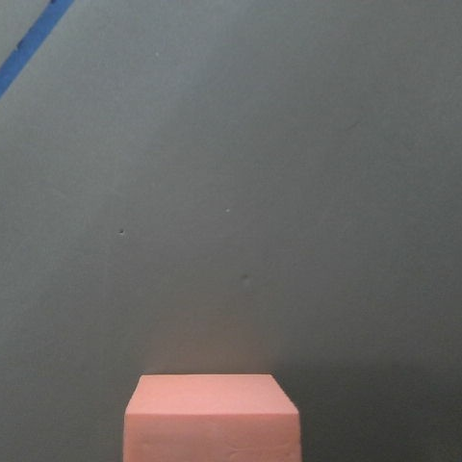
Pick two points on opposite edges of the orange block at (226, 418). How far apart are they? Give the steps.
Actual span ≈ 6.1 cm
Opposite edges: (125, 418), (298, 418)
Apparent span = 298 - 125 = 173 px
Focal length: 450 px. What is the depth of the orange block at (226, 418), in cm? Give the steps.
Depth = focal length × actual span / apparent span = 450 × 6.1 / 173 = 15.9 cm
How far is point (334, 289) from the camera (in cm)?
21.7
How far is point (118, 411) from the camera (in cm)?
21.5
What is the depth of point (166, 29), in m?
0.228
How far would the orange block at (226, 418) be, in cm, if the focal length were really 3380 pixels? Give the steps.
Depth = focal length × actual span / apparent span = 3380 × 6.1 / 173 = 119.2 cm
